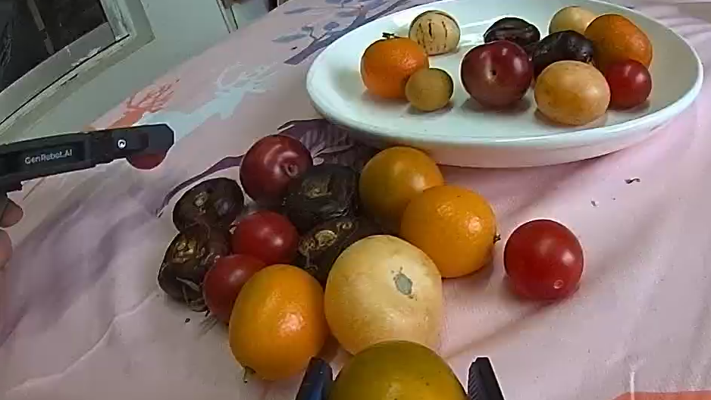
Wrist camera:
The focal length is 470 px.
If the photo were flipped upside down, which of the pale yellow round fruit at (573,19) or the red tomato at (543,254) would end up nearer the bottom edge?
The pale yellow round fruit
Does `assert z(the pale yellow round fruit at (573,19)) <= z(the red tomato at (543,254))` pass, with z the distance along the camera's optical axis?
No
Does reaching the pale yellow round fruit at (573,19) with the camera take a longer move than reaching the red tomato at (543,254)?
Yes
